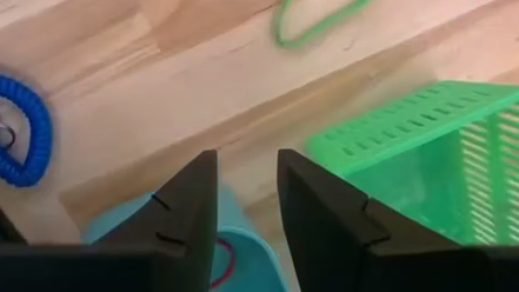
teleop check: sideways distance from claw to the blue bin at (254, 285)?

right: 1.5 centimetres

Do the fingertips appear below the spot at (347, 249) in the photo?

no

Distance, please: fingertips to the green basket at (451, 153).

18.7 centimetres

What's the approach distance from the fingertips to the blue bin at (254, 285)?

9.0 centimetres

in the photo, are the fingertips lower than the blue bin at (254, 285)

no

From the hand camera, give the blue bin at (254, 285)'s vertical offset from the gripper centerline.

down: 14.0 centimetres

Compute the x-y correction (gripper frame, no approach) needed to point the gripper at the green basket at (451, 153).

right: 13.7 centimetres; down: 5.9 centimetres

